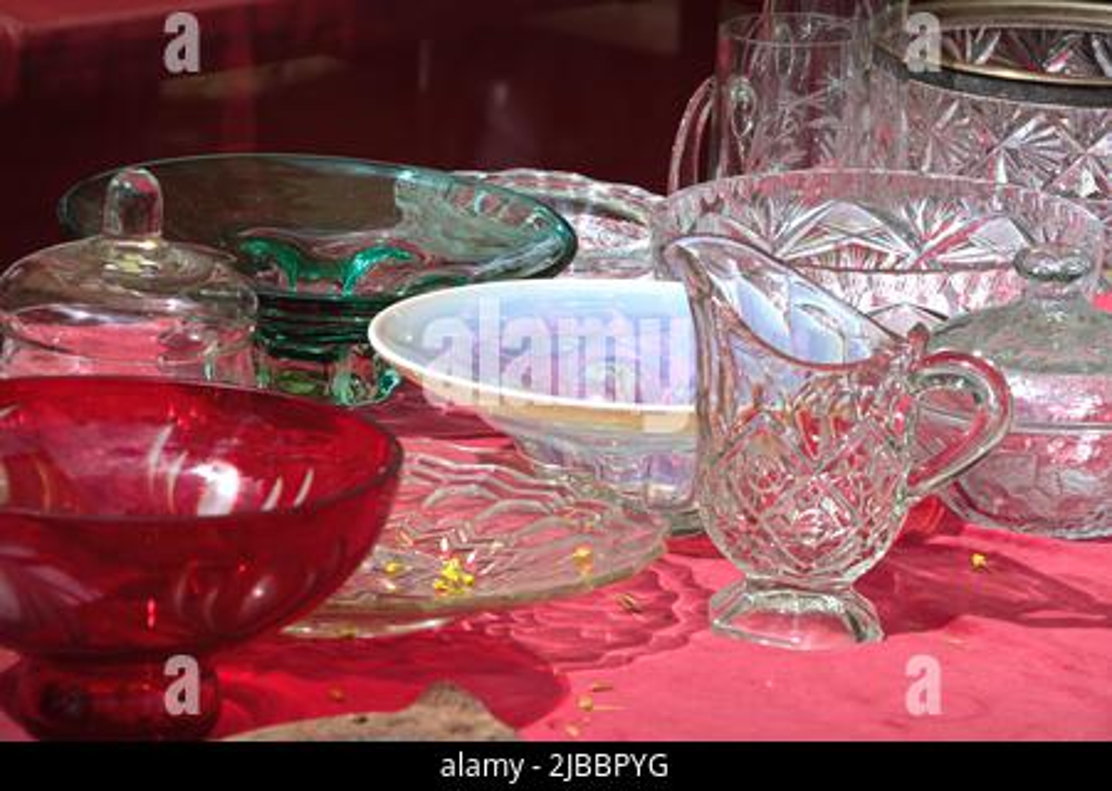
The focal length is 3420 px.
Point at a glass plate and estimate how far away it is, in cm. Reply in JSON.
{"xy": [483, 542], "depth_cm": 120.3}
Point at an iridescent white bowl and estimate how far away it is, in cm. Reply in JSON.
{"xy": [564, 374], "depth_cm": 132.8}
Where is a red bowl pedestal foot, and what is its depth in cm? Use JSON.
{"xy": [117, 700], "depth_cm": 106.2}
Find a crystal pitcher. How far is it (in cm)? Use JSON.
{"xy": [811, 441], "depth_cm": 115.7}
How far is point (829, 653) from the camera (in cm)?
115.6
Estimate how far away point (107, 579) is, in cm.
102.9
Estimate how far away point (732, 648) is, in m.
1.16
